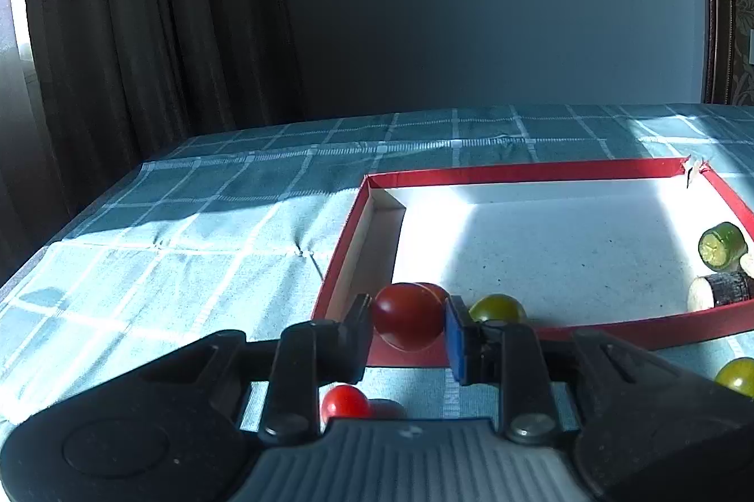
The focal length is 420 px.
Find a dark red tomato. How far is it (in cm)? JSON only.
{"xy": [408, 316], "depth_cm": 14.0}
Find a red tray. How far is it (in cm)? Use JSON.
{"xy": [535, 175], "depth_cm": 36.9}
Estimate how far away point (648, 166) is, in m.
0.35
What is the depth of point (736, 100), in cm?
81.7
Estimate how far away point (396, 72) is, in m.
1.23
